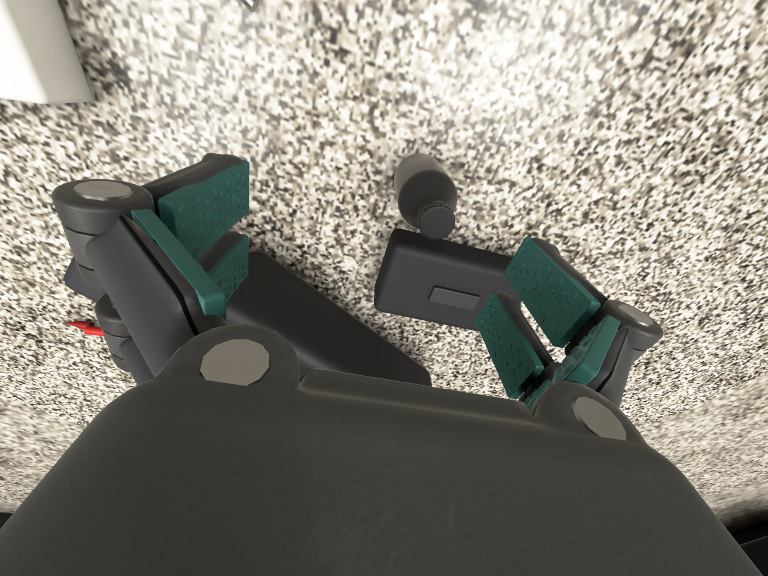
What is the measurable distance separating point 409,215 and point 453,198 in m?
0.040

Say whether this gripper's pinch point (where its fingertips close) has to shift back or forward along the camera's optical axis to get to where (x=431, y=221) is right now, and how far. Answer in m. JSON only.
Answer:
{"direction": "forward", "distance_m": 0.091}

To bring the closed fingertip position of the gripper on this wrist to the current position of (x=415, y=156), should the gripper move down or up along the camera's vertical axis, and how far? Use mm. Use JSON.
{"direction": "up", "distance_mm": 120}

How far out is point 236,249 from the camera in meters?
0.112

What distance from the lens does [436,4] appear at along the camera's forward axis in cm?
24.6

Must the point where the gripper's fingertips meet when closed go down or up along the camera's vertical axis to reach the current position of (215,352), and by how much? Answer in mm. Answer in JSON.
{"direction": "down", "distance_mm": 23}

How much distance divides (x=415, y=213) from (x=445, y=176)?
4.1 cm

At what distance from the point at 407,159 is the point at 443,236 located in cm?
12.0

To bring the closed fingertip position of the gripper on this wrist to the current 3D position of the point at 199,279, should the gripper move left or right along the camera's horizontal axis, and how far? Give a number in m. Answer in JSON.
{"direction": "left", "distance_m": 0.031}

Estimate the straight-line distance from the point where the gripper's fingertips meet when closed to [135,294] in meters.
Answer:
0.090

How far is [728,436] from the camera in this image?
2.184 ft

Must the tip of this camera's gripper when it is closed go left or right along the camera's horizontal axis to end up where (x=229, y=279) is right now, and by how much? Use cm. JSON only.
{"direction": "left", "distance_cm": 5.9}

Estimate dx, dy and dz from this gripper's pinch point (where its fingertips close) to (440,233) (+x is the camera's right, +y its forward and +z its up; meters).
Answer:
(0.044, 0.097, 0.028)

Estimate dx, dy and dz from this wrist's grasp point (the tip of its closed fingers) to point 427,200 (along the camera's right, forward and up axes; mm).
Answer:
(36, 105, 56)

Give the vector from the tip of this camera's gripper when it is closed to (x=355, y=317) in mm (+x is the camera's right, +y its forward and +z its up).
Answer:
(-40, 289, -57)

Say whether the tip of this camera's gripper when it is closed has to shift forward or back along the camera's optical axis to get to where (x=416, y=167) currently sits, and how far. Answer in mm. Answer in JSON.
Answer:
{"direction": "forward", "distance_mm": 134}

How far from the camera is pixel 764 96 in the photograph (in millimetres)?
288

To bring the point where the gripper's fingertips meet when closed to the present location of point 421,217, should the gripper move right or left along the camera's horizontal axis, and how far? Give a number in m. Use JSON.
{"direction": "right", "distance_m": 0.029}

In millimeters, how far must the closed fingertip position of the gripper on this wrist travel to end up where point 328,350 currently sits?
226

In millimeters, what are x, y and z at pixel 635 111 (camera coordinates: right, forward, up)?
(253, 293, 178)
